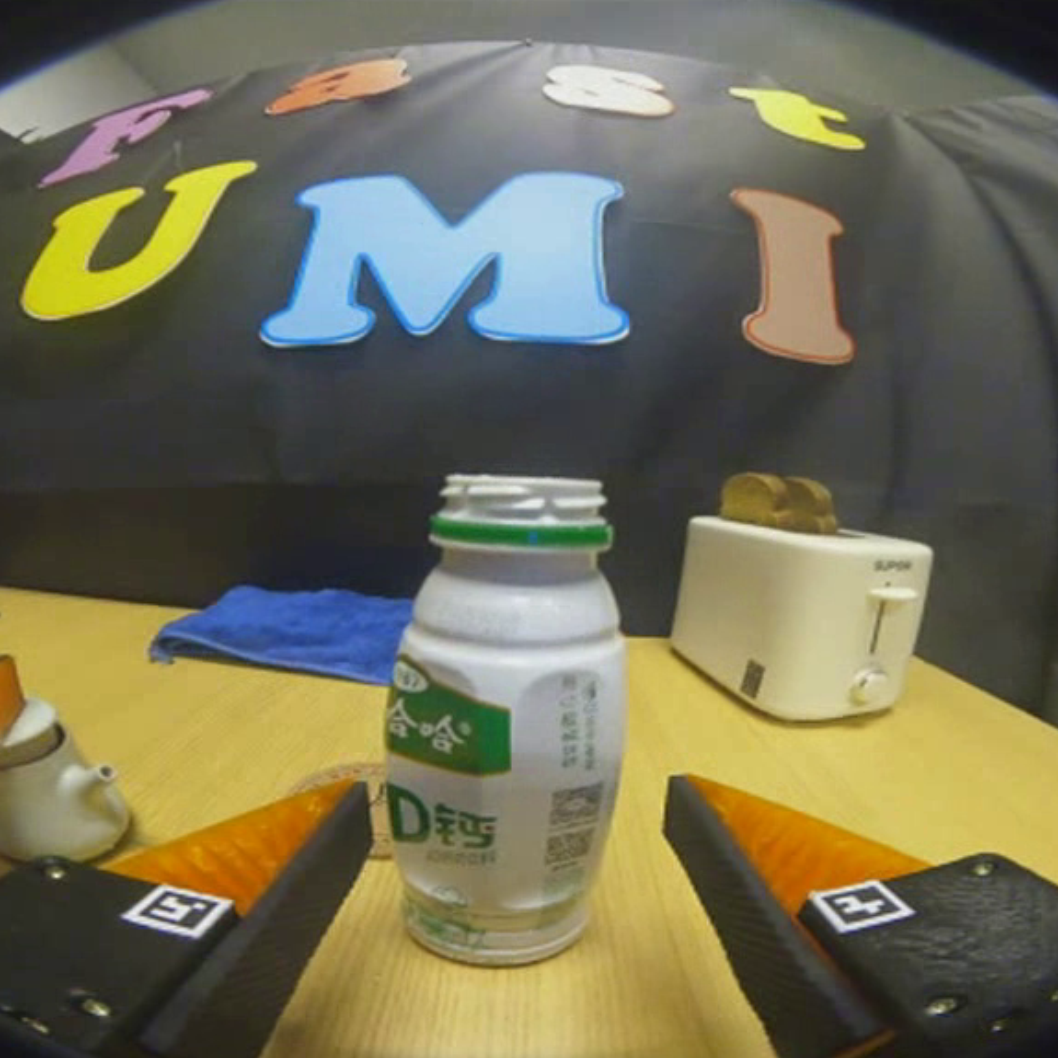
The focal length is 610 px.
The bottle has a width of 55 mm.
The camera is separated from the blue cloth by 493 mm.
